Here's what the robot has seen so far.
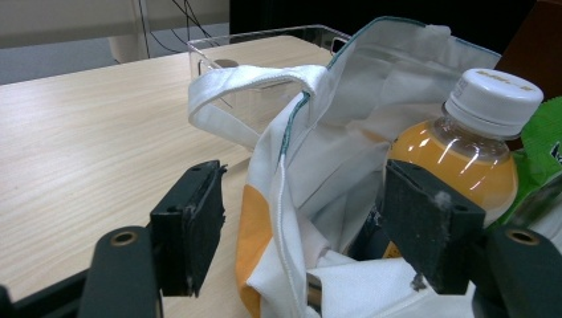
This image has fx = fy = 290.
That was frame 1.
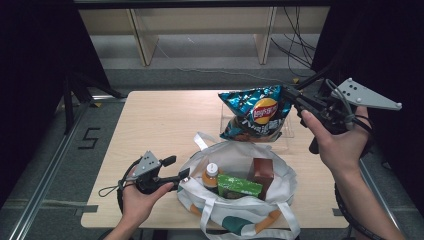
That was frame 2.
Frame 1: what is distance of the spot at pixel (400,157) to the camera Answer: Roughly 143 millimetres.
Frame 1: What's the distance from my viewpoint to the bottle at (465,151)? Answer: Maybe 126 millimetres.
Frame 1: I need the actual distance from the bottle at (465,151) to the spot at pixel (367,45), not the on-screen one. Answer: That's roughly 137 millimetres.
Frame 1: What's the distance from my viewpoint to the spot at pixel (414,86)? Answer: Close to 282 millimetres.
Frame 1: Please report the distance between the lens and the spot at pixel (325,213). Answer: That's 263 millimetres.
